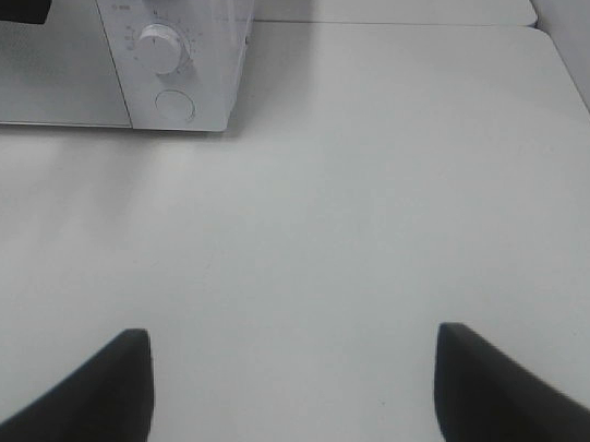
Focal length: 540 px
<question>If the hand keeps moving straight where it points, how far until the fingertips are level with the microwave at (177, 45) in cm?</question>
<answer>36.7 centimeters</answer>
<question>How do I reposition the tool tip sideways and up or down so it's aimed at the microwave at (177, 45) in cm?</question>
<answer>Left by 8.4 centimeters, up by 4.8 centimeters</answer>
